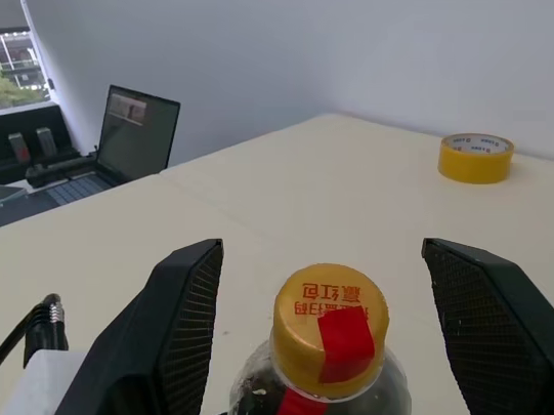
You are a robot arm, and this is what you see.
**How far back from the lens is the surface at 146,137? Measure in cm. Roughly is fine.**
90 cm

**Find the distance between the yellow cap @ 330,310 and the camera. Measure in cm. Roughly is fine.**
9 cm

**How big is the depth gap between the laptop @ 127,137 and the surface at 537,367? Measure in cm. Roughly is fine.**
86 cm

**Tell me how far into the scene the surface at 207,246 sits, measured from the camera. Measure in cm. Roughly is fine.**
9 cm

